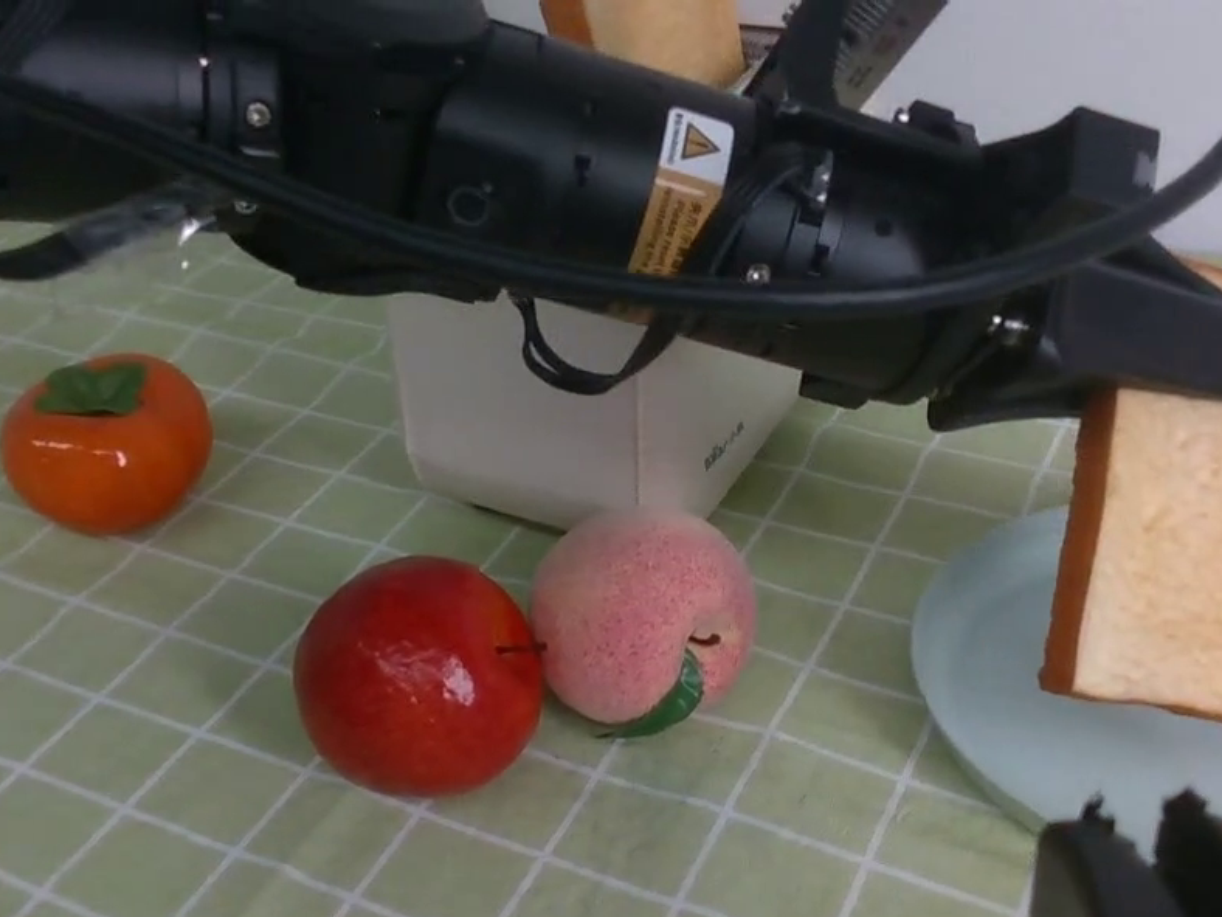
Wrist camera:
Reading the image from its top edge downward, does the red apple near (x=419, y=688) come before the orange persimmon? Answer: no
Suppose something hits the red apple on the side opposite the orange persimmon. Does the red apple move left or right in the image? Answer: left
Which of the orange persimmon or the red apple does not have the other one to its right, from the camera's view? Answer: the red apple
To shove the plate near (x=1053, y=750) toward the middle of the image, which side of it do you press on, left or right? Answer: right
